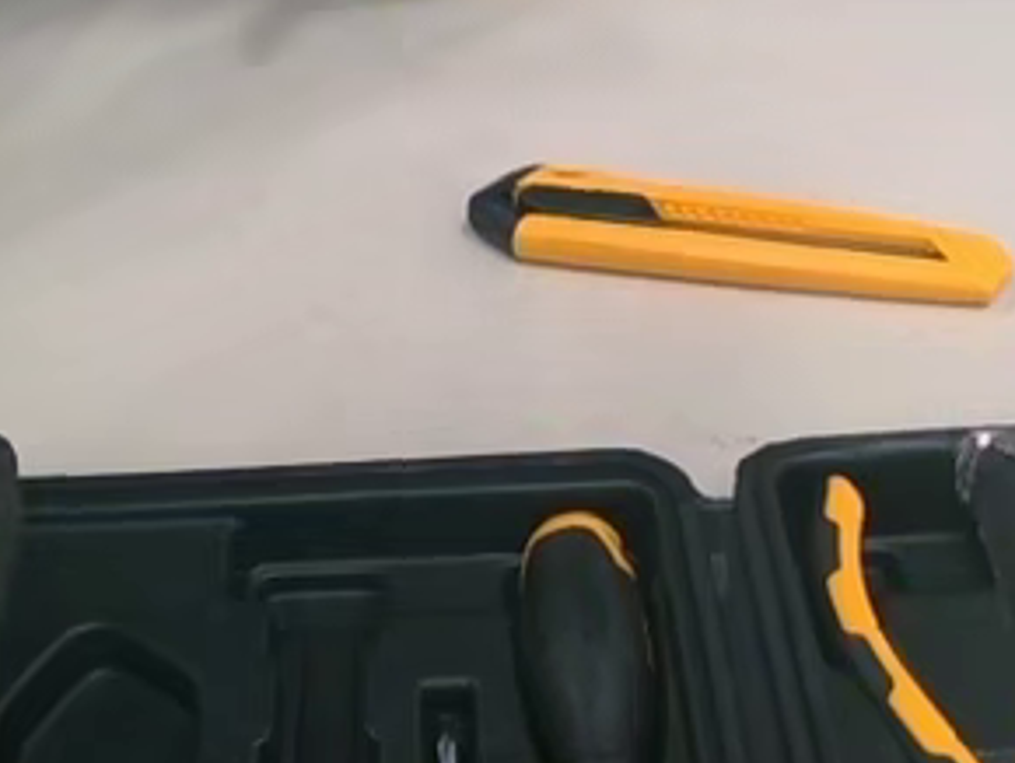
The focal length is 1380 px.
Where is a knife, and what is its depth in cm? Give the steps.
Position in the image: (743, 239)
Edges: (470, 206), (1011, 273)
Span in the image = sqrt((1011 - 470)^2 + (273 - 206)^2) = 545 px
Physical span: about 14.7 cm
Distance from the camera = focal length * physical span / span in the image = 1380 * 14.7 / 545 = 37.2 cm
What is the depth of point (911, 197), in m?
0.399
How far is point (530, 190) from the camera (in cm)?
38.9
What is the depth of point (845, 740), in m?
0.250
